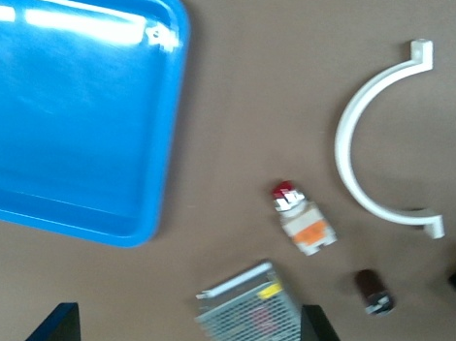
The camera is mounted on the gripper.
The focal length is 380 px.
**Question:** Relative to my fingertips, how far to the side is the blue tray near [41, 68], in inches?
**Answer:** 6.7 in left

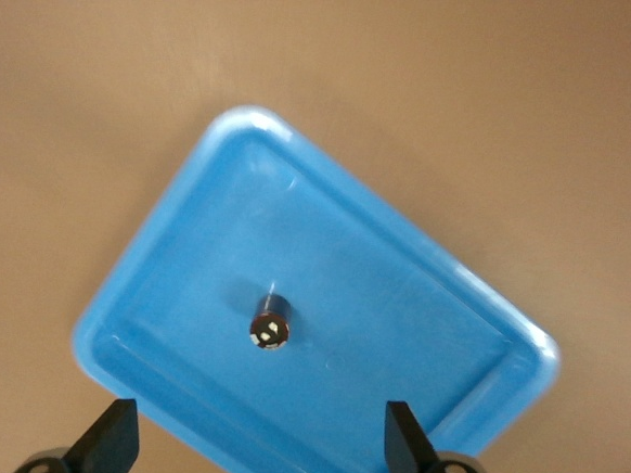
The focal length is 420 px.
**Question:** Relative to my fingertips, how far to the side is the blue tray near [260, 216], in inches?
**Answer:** 0.5 in left

